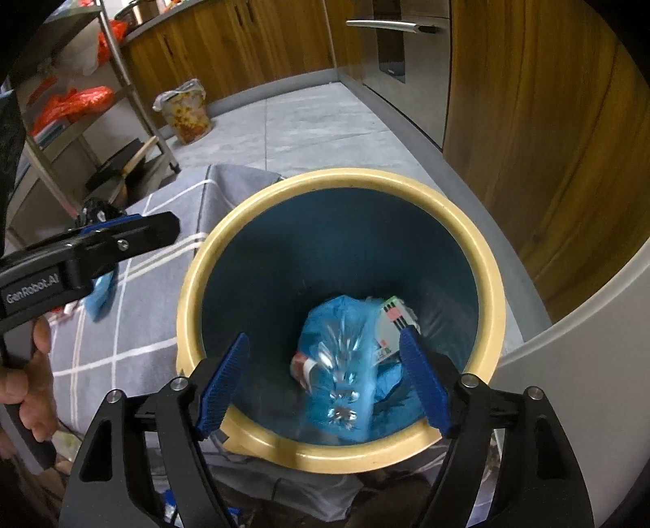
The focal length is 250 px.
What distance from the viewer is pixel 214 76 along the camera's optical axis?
976 millimetres

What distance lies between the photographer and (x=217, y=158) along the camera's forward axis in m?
0.857

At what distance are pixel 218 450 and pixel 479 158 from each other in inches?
21.79

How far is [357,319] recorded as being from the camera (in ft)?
1.091

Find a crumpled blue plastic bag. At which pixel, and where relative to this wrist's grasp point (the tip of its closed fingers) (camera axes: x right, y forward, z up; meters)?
[341,365], offset (0.020, 0.190, -0.094)

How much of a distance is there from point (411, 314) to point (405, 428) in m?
0.207

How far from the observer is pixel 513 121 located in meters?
0.237

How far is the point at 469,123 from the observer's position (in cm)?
34.7

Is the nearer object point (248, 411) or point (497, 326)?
point (497, 326)

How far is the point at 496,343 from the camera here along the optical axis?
13.0cm

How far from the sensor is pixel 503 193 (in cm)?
32.7

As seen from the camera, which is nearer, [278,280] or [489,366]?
[489,366]

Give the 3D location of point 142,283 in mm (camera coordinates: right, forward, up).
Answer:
(-233, 256, -19)

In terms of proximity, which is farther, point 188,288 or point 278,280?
point 278,280

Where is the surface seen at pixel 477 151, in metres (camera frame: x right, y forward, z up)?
(0.276, 0.358, 0.214)

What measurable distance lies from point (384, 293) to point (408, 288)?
2.28 inches

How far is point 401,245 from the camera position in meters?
0.273

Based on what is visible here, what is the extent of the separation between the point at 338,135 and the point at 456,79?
528mm
